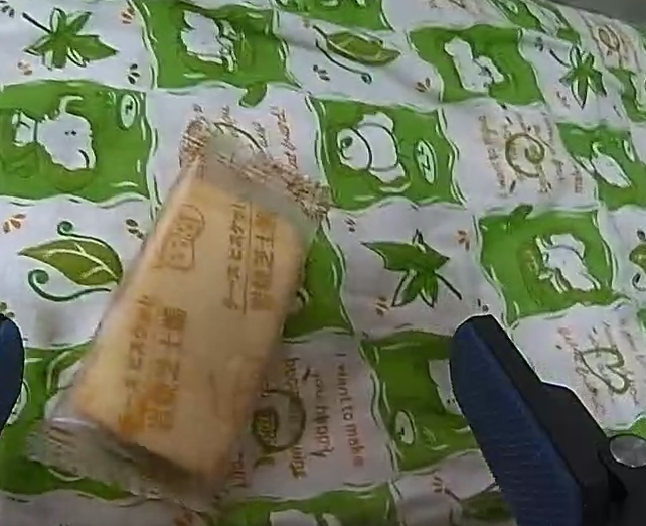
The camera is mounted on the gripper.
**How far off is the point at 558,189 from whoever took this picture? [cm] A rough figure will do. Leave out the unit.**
19

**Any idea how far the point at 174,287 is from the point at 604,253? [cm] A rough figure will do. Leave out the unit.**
14

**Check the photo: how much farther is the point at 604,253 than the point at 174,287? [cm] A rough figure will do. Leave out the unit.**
5

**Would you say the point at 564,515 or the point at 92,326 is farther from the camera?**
point at 92,326

